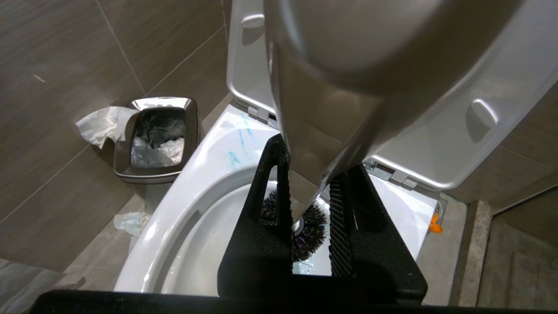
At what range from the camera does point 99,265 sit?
762mm

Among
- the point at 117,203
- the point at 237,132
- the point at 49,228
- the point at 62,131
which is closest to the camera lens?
the point at 237,132

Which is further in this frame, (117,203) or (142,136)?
(117,203)

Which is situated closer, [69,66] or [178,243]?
[178,243]

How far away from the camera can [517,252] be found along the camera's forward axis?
81.3 centimetres

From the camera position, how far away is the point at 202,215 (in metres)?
0.482

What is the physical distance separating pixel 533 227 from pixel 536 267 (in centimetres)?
11.6

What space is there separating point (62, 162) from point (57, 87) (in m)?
0.173

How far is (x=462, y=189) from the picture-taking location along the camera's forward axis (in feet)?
2.852

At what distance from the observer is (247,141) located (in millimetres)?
495

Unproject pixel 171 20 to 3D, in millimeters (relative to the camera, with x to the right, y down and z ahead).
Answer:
(-267, -331, 686)

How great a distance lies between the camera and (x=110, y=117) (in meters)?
0.633

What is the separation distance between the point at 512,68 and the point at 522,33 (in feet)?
0.113

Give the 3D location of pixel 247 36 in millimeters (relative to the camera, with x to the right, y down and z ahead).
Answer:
(-47, -170, 402)

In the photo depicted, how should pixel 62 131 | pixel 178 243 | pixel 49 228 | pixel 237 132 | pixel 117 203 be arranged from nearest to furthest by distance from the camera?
pixel 178 243 → pixel 237 132 → pixel 62 131 → pixel 49 228 → pixel 117 203

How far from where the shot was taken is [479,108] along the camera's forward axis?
0.320m

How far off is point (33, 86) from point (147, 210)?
45.6cm

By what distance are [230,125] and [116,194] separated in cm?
50.8

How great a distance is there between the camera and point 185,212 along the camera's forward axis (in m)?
0.430

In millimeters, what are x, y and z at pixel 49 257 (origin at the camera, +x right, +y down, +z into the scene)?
(-581, 258, 690)

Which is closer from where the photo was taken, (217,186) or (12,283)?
(217,186)

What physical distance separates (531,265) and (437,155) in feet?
2.384

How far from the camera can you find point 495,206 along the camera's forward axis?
838 millimetres
